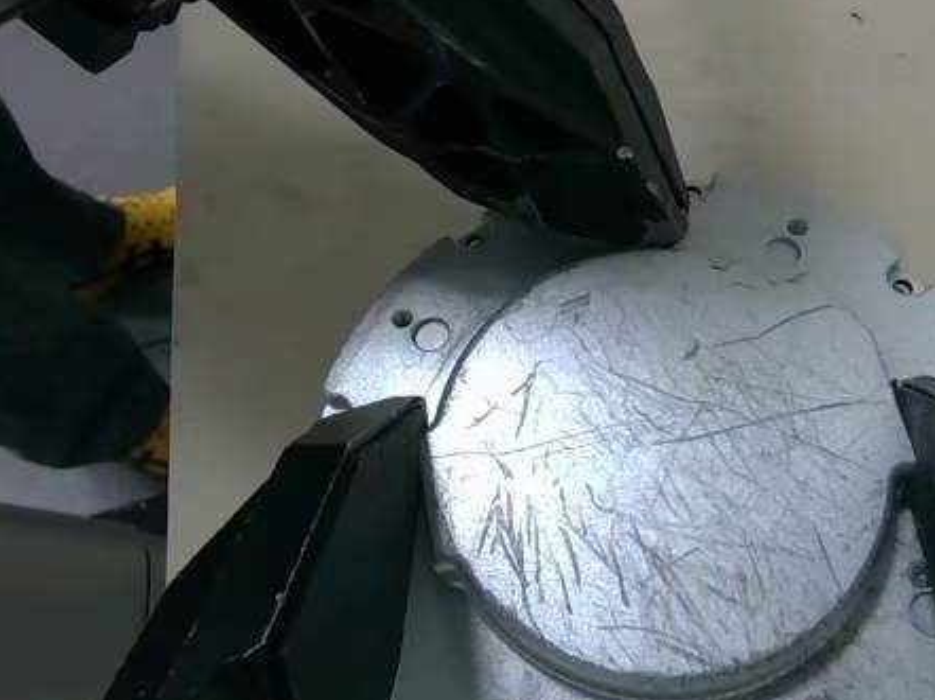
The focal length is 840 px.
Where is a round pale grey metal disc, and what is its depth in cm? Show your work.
Pixel: (668, 440)
Endpoints: (430, 444), (886, 506)
Span in pixels = sqrt((886 - 430)^2 + (506 - 444)^2) = 460 px
Actual span: about 5.2 cm
Depth = focal length * actual span / span in pixels = 840 * 5.2 / 460 = 9.5 cm
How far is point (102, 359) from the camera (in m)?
0.717
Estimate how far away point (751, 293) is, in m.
0.104
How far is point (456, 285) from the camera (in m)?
0.111
